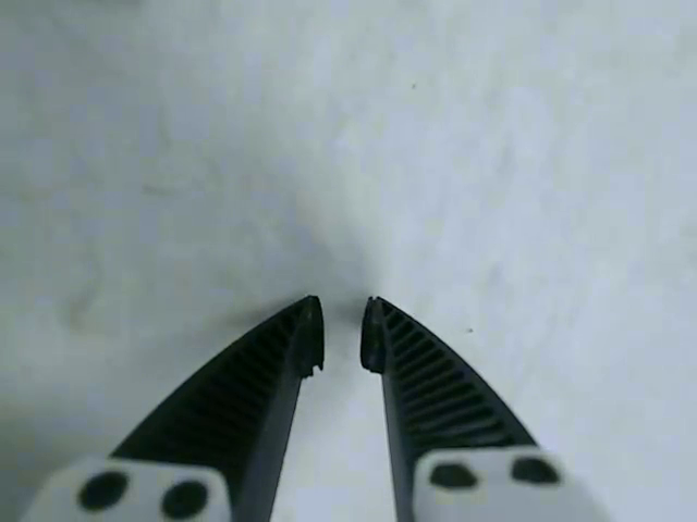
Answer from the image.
Can you tell how far the surface at 567,179 is from the camera, in cm? Answer in JSON.
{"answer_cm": 13.5}
Does the camera see the surface at 127,331 from a shorter distance than the surface at 610,365? Answer in JSON.
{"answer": true}
30 cm — is the surface at 452,338 closer than that to the camera? Answer in JSON.
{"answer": true}
depth of the surface at 503,173
Give it in cm. Answer in JSON.
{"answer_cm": 13.3}
Distance, the surface at 567,179 to the surface at 127,331, in cm? Answer in JSON.
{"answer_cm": 12.4}
